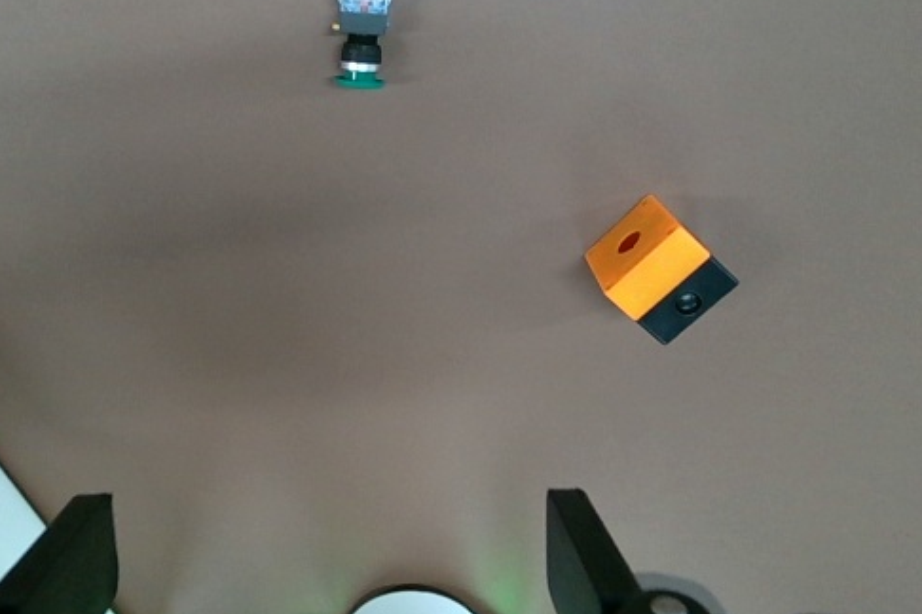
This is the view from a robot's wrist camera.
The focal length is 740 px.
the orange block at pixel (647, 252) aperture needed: 7.2 centimetres
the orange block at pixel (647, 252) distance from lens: 52.0 centimetres
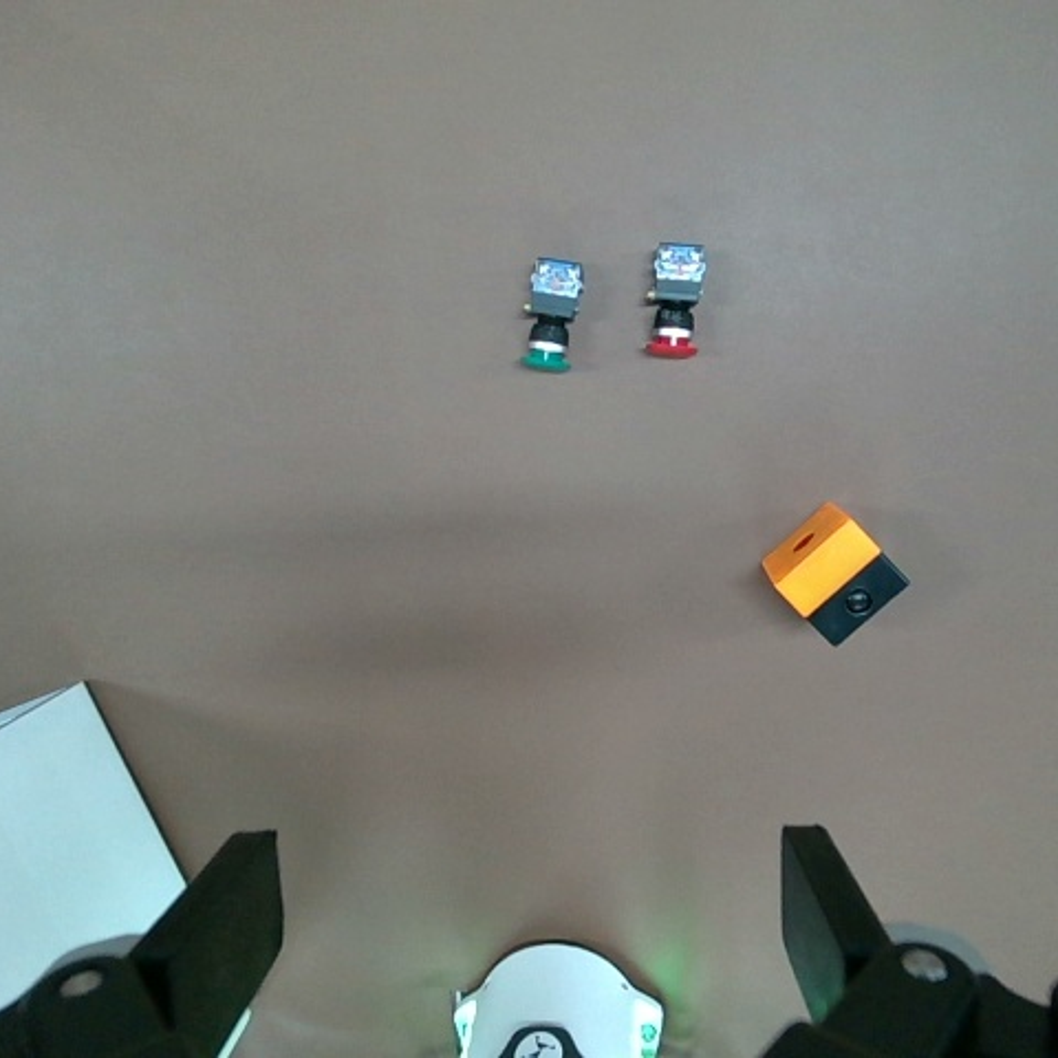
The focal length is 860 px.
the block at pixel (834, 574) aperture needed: 8.6 centimetres
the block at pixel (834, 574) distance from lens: 59.7 centimetres
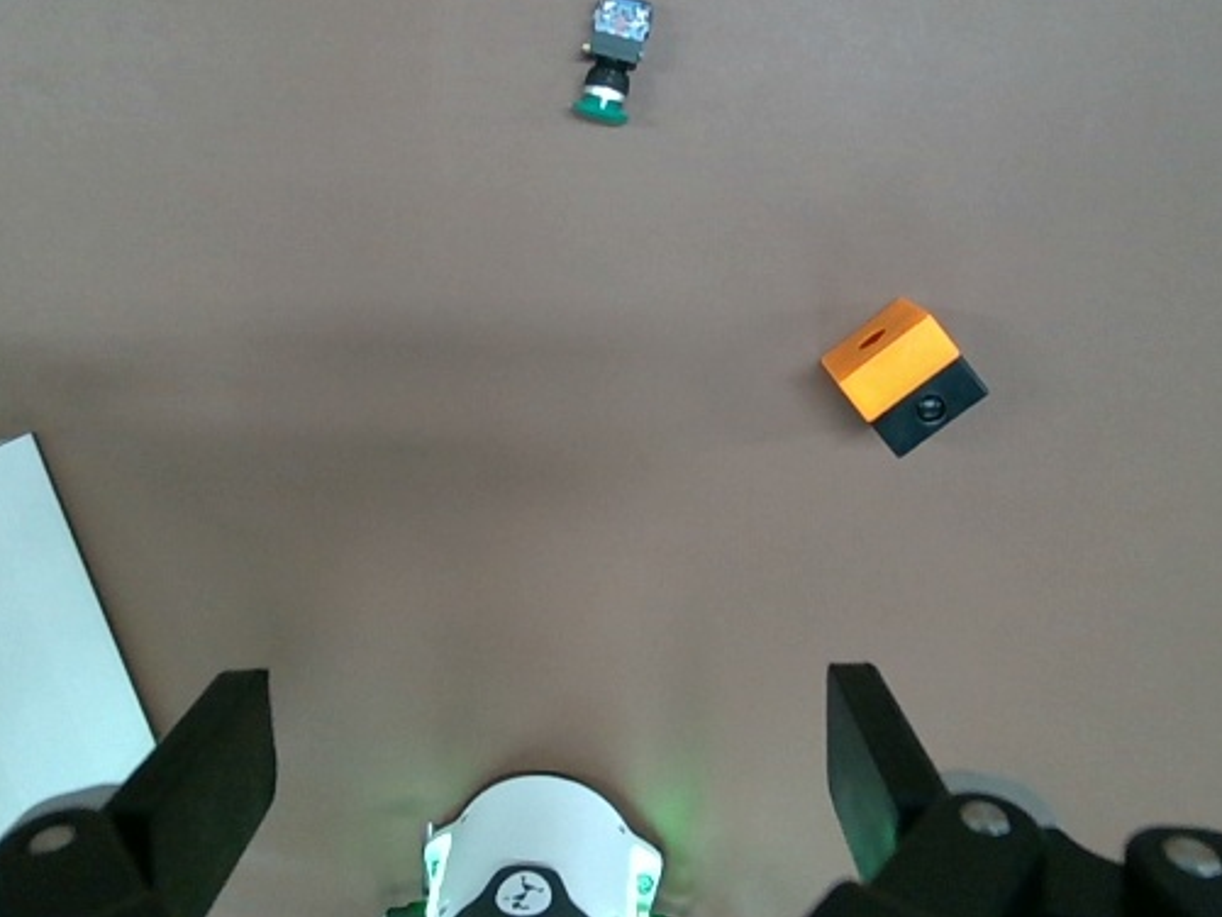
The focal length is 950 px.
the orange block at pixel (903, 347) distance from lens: 58.6 centimetres
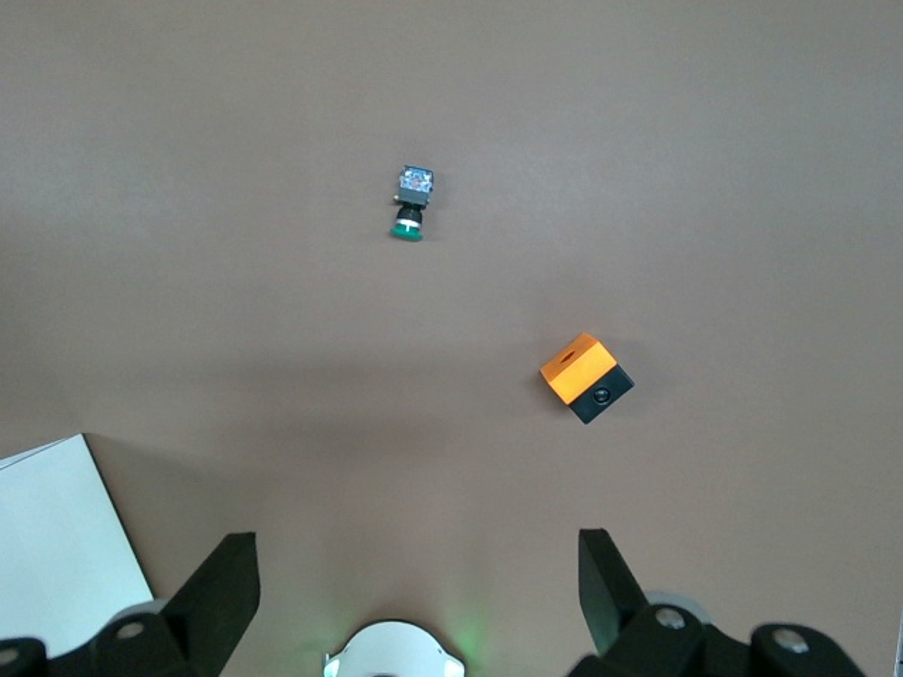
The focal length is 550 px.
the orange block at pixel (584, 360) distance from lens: 59.2 centimetres
